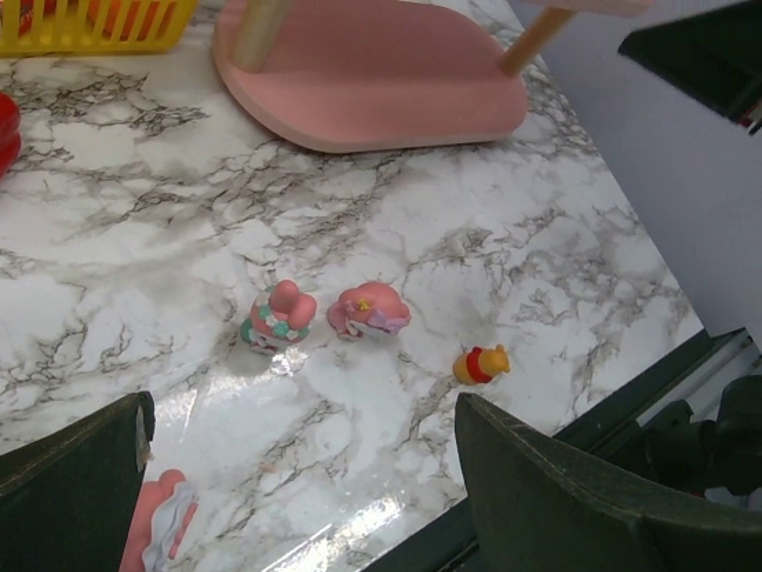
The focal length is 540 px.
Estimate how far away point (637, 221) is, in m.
0.722
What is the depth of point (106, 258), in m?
0.370
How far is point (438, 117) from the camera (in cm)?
55.2
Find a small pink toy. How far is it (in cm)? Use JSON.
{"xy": [371, 309], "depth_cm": 39.0}
